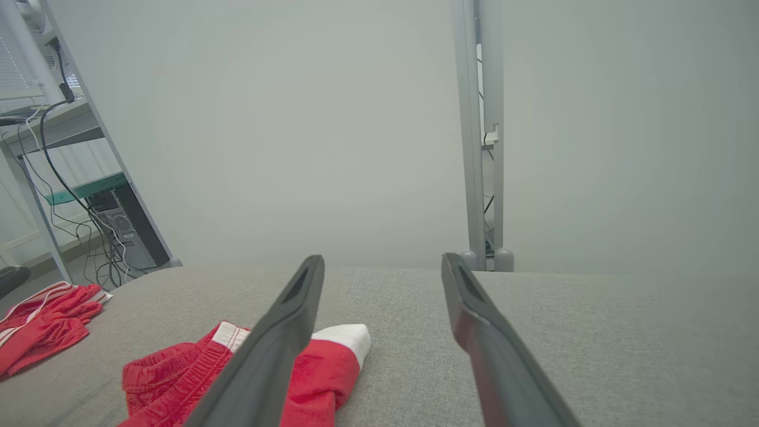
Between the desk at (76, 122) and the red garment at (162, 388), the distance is 1197 millimeters.
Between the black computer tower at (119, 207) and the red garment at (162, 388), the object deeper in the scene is the black computer tower.
